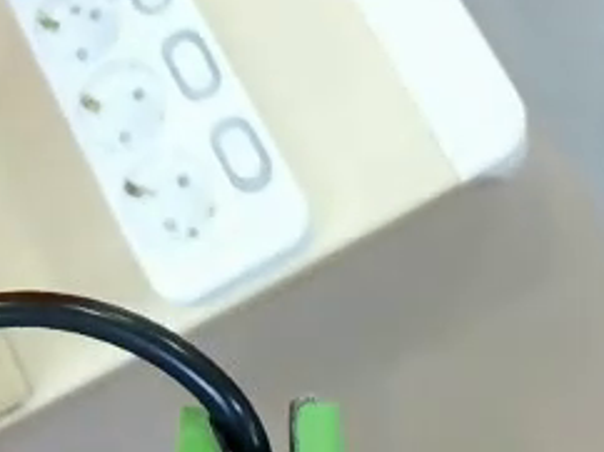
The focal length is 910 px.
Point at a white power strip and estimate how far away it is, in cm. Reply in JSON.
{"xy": [163, 111], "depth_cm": 35.7}
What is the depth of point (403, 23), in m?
0.389
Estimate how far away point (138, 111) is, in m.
0.359
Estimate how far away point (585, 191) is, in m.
0.417
